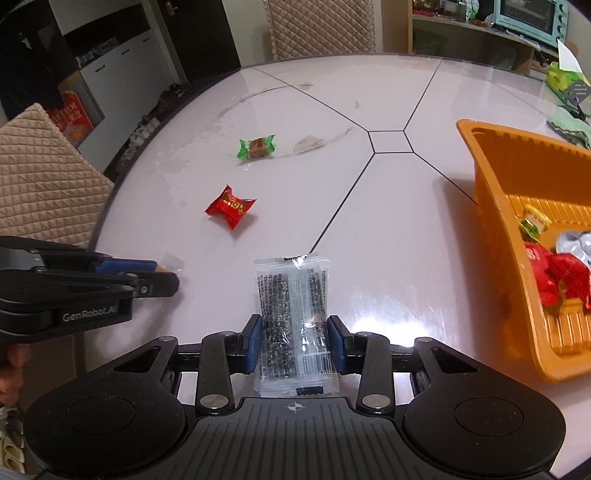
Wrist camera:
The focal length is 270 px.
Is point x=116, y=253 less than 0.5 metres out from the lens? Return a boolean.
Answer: True
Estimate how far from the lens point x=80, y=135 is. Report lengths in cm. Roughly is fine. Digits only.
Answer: 146
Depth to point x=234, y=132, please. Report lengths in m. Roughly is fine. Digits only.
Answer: 0.35
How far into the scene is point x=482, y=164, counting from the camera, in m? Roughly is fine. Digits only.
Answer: 0.16
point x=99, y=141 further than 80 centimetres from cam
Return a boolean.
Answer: True
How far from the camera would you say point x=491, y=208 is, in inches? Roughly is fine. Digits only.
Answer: 7
